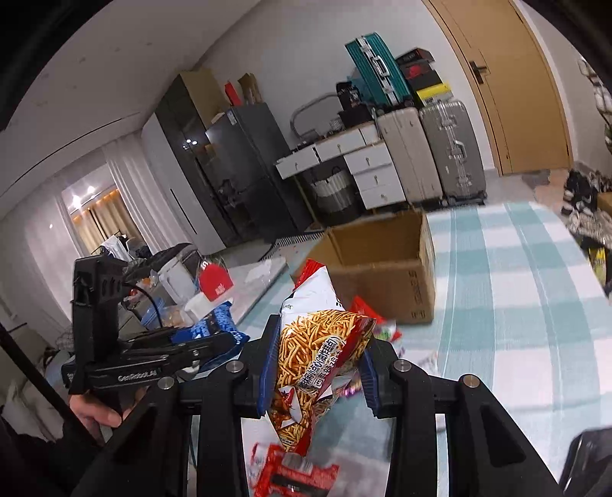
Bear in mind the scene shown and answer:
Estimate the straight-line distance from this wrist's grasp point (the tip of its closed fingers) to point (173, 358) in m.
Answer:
0.129

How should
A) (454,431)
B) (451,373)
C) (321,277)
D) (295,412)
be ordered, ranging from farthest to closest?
1. (451,373)
2. (321,277)
3. (295,412)
4. (454,431)

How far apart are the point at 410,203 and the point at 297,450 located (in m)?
1.945

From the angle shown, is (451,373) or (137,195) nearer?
(451,373)

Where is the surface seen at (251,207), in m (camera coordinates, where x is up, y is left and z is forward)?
(0.611, 0.704, 2.455)

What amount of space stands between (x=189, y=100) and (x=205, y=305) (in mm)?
2799

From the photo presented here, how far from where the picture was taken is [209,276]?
2.883 ft

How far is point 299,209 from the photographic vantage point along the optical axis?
233.8 centimetres

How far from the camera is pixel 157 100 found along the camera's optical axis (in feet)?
7.005

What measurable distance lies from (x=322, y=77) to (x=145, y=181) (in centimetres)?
289.1

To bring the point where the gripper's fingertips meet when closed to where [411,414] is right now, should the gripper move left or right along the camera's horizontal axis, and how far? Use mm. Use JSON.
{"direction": "right", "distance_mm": 26}

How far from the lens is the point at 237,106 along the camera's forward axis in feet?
6.199

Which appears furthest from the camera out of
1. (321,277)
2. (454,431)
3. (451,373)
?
(451,373)

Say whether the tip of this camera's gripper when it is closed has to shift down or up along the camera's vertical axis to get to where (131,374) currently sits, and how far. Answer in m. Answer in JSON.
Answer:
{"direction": "down", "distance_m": 0.051}

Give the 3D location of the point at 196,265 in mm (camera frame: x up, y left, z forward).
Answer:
(-17, 992, 1771)

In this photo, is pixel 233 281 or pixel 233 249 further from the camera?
pixel 233 249

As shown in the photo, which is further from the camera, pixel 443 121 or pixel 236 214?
pixel 236 214

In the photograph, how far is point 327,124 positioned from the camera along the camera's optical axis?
6.744ft

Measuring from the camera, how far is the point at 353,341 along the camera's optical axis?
0.300 feet

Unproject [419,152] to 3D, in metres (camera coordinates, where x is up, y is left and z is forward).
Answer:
(0.832, -0.777, 1.495)

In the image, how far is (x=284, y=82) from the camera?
78.26 inches

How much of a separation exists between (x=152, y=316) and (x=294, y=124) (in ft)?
7.531

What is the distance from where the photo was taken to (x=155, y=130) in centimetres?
244.9

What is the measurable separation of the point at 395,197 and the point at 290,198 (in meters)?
1.029

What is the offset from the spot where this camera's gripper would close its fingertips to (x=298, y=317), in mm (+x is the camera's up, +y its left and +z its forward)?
(11, 9, -23)

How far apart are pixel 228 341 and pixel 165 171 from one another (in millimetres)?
3676

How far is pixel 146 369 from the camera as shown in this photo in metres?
0.135
